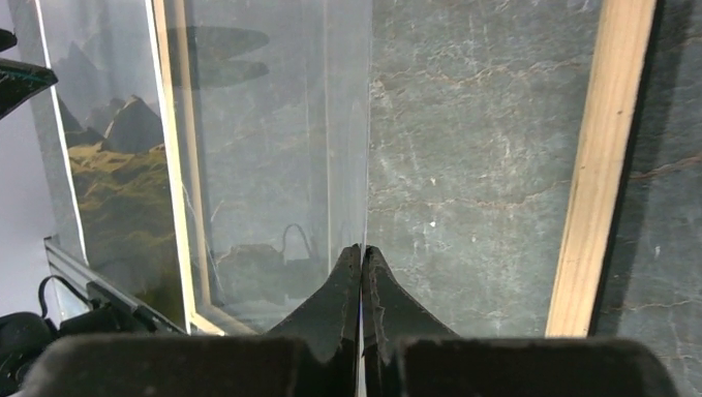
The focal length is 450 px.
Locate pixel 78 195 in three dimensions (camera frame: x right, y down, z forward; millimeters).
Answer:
(-371, -3, 618)

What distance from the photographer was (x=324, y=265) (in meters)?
0.309

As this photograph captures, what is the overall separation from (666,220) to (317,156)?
0.193 m

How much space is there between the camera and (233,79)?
1.100 feet

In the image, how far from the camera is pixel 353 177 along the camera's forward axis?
0.274 meters

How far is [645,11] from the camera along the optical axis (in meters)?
0.156

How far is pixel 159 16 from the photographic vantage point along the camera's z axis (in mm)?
379

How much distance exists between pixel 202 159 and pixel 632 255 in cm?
32.6

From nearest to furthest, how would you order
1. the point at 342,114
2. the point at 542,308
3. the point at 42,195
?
the point at 542,308 < the point at 342,114 < the point at 42,195

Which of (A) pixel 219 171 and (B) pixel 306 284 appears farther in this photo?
(A) pixel 219 171

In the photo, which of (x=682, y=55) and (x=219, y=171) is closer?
(x=682, y=55)

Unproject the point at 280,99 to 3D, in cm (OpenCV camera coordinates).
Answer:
(-4.7, -6.7, 30.5)

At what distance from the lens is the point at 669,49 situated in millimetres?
158

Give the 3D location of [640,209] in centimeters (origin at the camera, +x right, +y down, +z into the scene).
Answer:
(11.7, 0.4, 17.5)

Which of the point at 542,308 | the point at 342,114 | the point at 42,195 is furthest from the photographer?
the point at 42,195

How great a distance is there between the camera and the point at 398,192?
0.255m

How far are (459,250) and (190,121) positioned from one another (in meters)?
0.261

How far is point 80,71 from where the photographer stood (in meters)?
0.522

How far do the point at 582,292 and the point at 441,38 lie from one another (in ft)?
0.439

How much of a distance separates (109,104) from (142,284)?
0.209 meters

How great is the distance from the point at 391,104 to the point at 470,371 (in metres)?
0.224

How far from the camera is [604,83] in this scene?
165 mm

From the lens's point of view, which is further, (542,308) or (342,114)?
(342,114)
